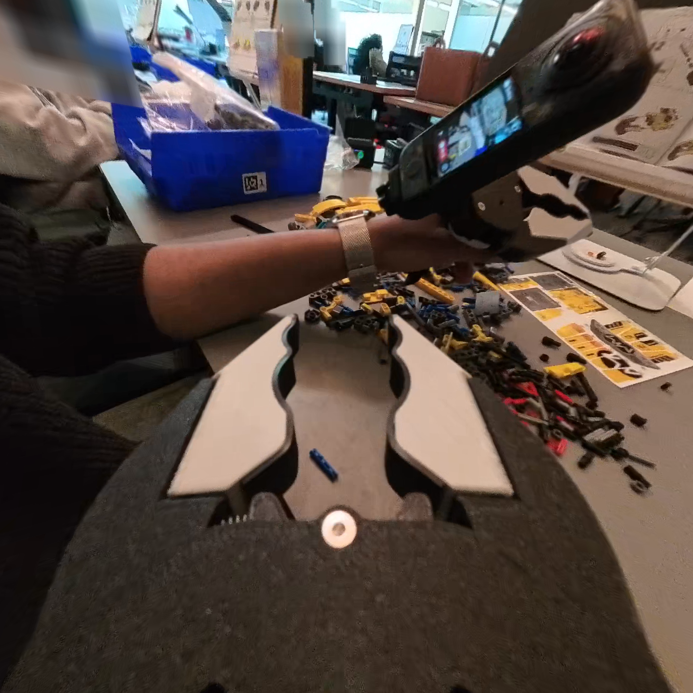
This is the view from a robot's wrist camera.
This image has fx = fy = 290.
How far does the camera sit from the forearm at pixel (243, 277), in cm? Roughly 24.1cm
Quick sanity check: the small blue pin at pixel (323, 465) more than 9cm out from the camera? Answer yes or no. Yes
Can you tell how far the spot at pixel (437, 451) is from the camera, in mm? Roughly 71mm
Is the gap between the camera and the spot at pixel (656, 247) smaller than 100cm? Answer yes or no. No
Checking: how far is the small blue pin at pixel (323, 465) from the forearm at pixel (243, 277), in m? Roughly 0.160m
